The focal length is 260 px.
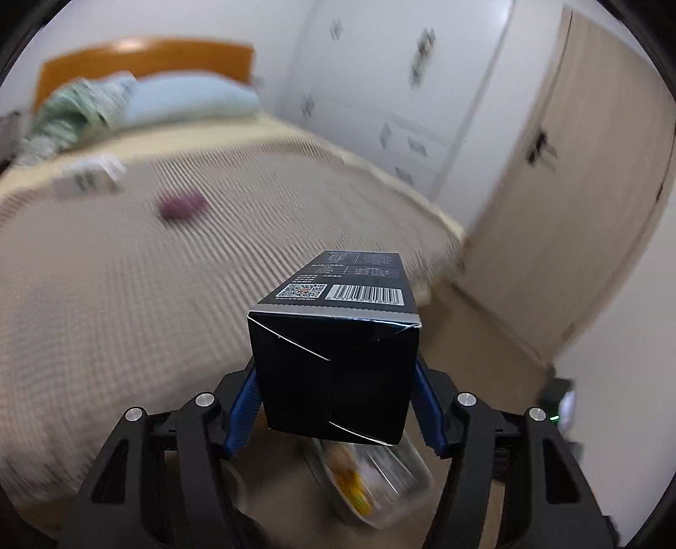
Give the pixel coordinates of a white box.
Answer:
(88, 178)

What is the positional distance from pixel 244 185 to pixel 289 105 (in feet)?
6.034

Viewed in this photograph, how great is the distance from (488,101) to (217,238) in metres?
1.389

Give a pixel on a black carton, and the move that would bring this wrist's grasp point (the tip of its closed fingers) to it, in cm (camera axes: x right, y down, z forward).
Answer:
(333, 338), offset (0.0, -1.7, -4.5)

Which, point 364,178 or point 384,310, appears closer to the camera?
point 384,310

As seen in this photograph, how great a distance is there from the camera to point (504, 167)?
0.999 m

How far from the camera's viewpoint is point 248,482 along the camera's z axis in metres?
0.442

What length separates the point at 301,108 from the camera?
5.795 ft

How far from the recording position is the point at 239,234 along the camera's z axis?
0.412 meters

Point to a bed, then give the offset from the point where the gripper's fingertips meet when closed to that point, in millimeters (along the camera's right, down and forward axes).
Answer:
(126, 295), offset (-256, -20, 114)

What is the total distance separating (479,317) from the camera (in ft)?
4.081

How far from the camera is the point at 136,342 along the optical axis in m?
0.213

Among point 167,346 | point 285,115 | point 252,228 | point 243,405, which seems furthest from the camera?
point 285,115

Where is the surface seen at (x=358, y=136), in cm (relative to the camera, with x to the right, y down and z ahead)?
(15.5, -97.2, 151.6)

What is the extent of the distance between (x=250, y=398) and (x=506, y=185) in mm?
1396

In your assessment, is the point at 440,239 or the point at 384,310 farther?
the point at 440,239

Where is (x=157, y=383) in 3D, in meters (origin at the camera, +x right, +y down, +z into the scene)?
(-0.172, 0.097, 0.197)

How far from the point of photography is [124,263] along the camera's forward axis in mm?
277

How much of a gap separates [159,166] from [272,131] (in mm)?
758

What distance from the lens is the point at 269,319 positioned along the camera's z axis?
8.7 cm

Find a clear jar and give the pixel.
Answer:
(372, 482)
